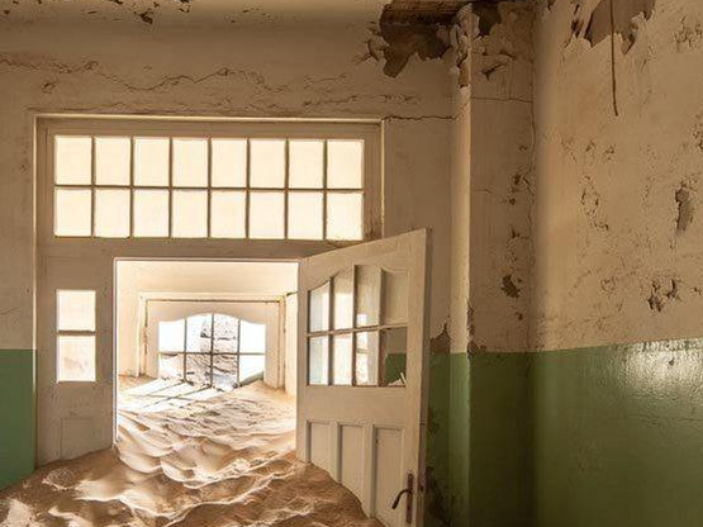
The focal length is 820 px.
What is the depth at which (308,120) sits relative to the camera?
4577mm

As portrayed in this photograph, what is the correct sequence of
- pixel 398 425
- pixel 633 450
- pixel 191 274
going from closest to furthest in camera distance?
1. pixel 633 450
2. pixel 398 425
3. pixel 191 274

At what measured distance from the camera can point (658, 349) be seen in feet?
9.32

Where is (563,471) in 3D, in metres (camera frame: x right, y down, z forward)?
(0.87, 0.89, 3.49)

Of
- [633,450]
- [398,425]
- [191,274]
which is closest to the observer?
[633,450]

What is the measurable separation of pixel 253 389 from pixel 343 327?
407 cm

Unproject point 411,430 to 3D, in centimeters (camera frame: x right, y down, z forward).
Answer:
(23, 68, 331)

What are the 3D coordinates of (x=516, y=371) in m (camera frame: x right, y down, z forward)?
(0.76, 0.54, 4.01)

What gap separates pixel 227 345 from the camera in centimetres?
962

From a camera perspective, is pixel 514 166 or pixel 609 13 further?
pixel 514 166

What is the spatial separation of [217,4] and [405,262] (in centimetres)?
173

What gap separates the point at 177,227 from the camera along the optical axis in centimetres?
450

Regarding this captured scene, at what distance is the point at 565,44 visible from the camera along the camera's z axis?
152 inches

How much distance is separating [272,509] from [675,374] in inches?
70.4

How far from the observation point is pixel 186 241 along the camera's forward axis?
443 centimetres

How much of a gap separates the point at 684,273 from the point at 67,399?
303 centimetres

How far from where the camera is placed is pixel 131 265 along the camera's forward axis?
27.3 feet

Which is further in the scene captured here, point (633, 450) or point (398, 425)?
point (398, 425)

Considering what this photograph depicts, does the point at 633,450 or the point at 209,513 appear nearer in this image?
the point at 633,450

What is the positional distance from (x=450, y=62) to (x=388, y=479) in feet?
7.43

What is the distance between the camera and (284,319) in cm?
861

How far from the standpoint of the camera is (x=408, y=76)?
460cm

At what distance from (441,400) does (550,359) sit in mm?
738
